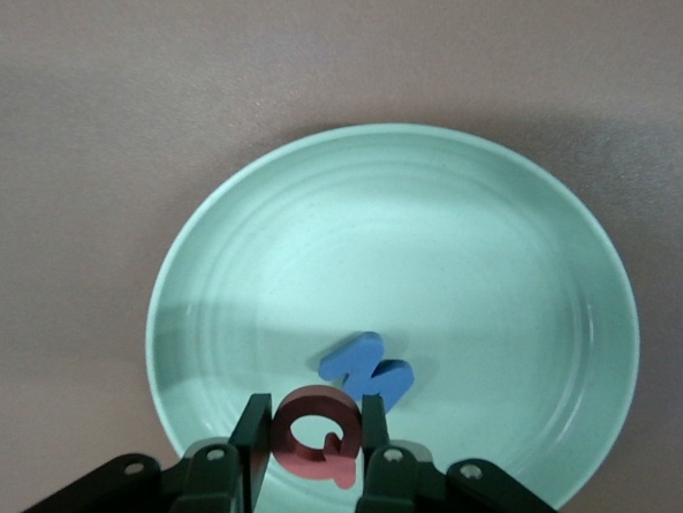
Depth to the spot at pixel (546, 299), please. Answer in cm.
roughly 18.6 cm
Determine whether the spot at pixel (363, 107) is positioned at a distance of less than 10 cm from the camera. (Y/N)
N
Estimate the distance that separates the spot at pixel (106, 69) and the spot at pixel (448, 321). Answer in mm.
roughly 177 mm
